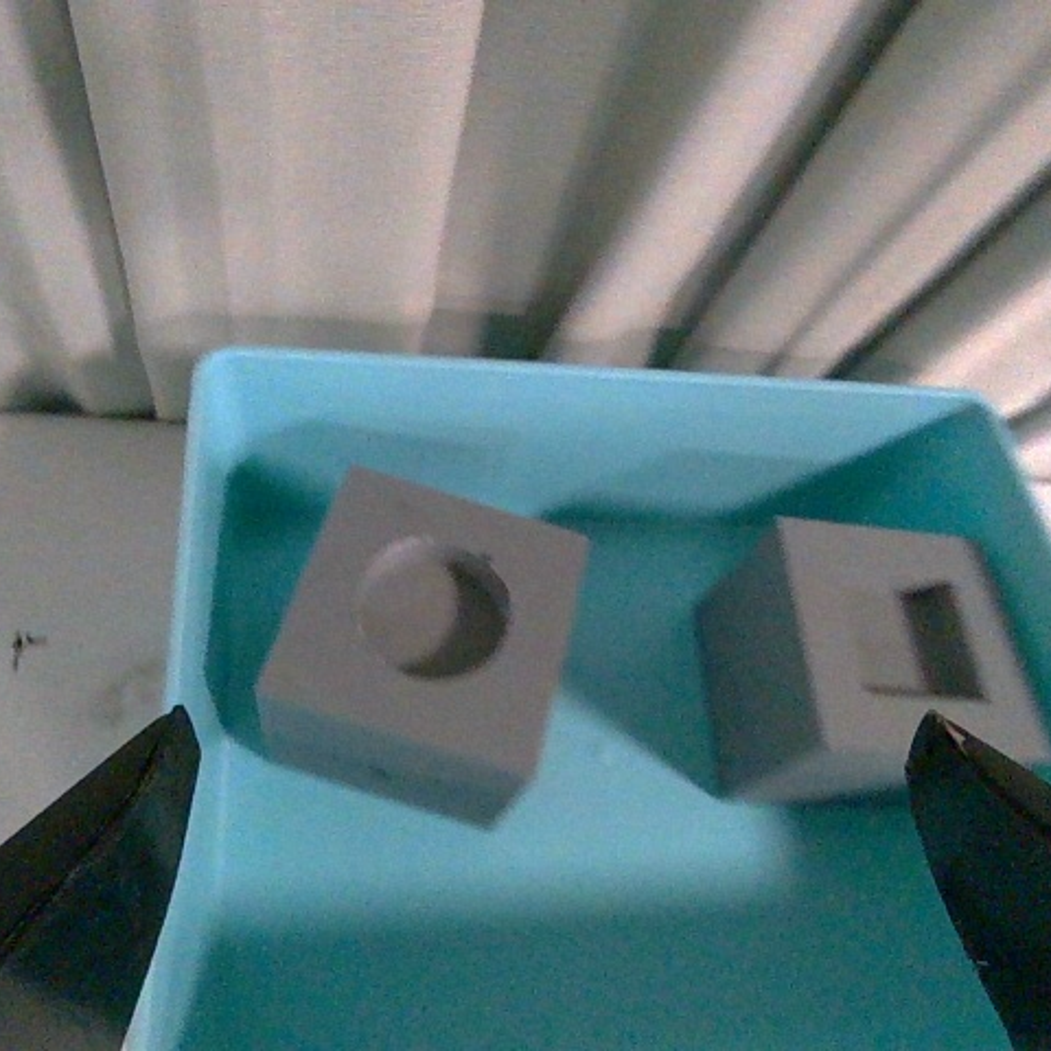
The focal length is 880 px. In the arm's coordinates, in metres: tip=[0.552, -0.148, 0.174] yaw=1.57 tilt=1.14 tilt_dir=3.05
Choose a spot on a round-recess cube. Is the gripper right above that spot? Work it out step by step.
Round-recess cube: at (428, 640)
Going straight down, the gripper lands at: (325, 998)
Offset right in the picture ≈ 0.017 m
Offset up in the picture ≈ 0.097 m
Picture right, in the arm's axes = (cos(yaw), sin(yaw)) = (cos(1.57), sin(1.57)) = (0.001, 1.000)
Picture up, in the arm's axes = (-sin(yaw), cos(yaw)) = (-1.000, 0.001)
Move = offset right · picture right + offset up · picture up = 0.017 · (0.001, 1.000) + 0.097 · (-1.000, 0.001) = (-0.097, 0.017) m
Target = tip + move = (0.552, -0.148) + (-0.097, 0.017) = (0.455, -0.131) m
Length of the move = √((-0.097)² + 0.017²) = 0.098 m
Lined up (within 0.02 m)? 0.098 ≥ 0.02, so no
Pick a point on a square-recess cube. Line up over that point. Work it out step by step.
Square-recess cube: at (872, 660)
Going straight down, the gripper lands at: (325, 998)
Offset right in the picture ≈ 0.181 m
Offset up in the picture ≈ 0.107 m
Picture right, in the arm's axes = (cos(yaw), sin(yaw)) = (cos(1.57), sin(1.57)) = (0.001, 1.000)
Picture up, in the arm's axes = (-sin(yaw), cos(yaw)) = (-1.000, 0.001)
Move = offset right · picture right + offset up · picture up = 0.181 · (0.001, 1.000) + 0.107 · (-1.000, 0.001) = (-0.107, 0.181) m
Target = tip + move = (0.552, -0.148) + (-0.107, 0.181) = (0.445, 0.033) m
Length of the move = √((-0.107)² + 0.181²) = 0.210 m
Lined up before the move (within 0.02 m)? 0.210 ≥ 0.02, so no
